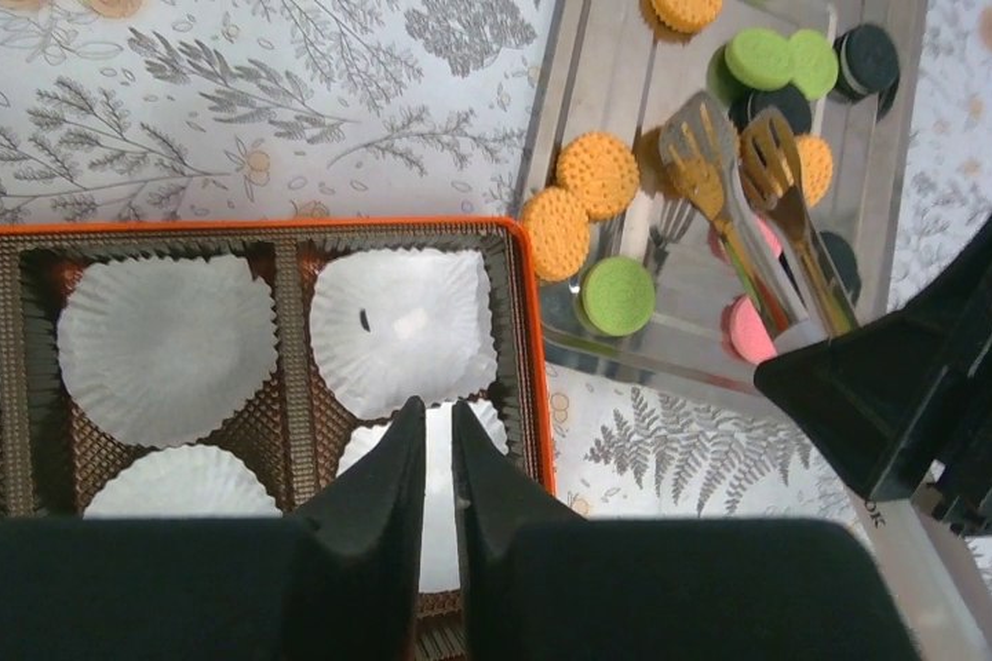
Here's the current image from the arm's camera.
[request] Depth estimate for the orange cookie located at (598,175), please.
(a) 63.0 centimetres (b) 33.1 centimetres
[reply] b
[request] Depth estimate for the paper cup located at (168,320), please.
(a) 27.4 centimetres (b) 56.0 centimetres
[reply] a
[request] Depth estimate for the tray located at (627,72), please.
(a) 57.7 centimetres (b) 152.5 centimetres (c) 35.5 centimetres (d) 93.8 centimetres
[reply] c
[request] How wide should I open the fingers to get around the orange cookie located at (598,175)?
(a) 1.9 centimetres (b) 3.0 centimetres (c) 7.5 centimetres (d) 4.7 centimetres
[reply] d
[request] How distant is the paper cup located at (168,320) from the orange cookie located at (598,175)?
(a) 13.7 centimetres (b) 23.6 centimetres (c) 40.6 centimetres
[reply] b
